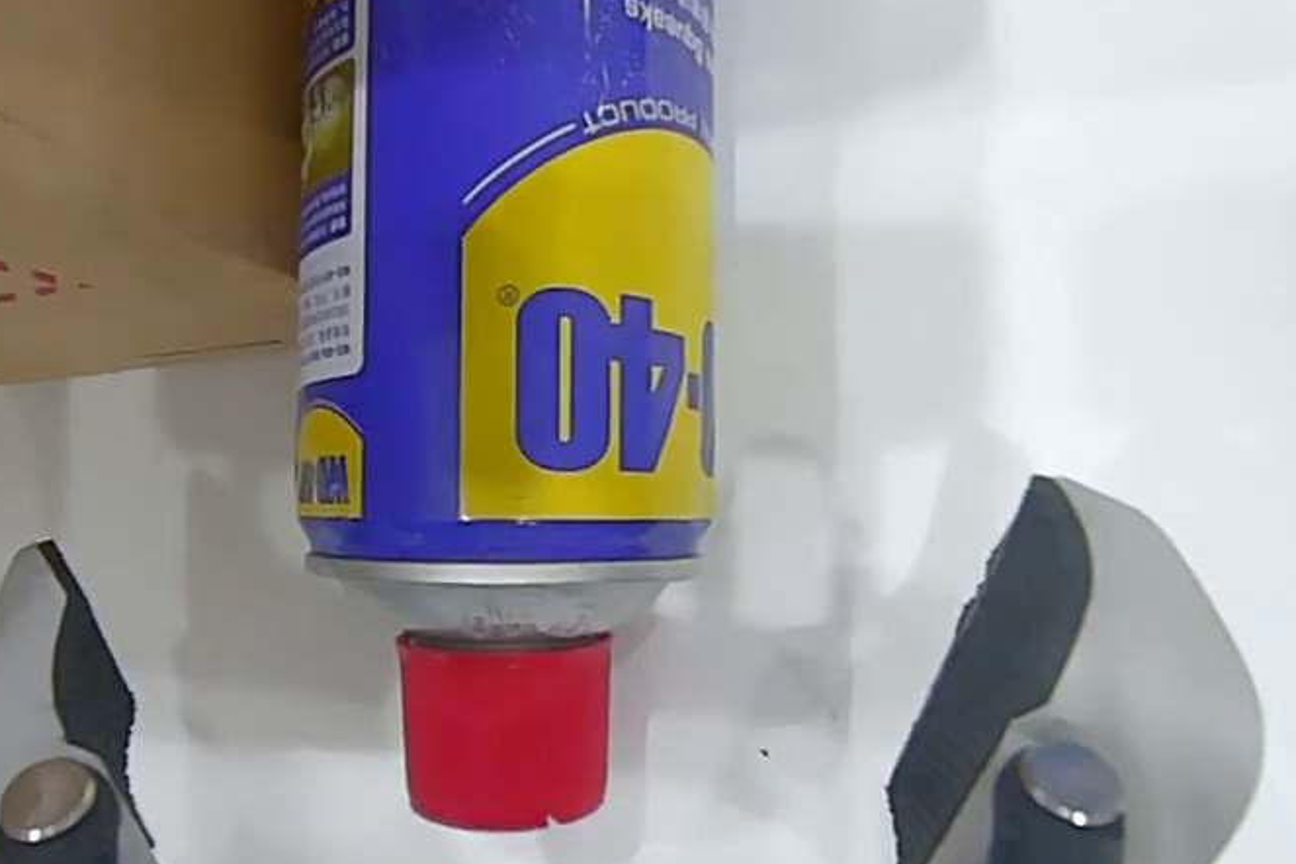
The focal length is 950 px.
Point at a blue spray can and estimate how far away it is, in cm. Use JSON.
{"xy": [509, 85], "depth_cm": 11.8}
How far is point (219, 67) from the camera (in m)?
0.127
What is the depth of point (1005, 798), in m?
0.076
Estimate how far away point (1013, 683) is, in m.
0.086
